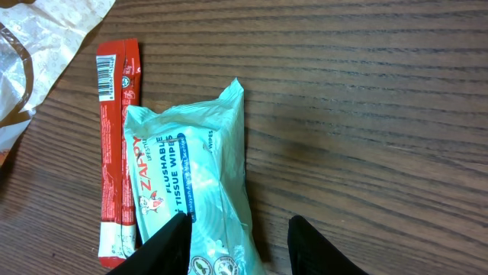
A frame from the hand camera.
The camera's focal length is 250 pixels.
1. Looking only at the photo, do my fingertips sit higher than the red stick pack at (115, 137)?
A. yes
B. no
B. no
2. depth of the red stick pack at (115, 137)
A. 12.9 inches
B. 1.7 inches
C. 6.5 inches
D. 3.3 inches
C. 6.5 inches
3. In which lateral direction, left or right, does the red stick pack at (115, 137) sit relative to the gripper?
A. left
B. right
A. left
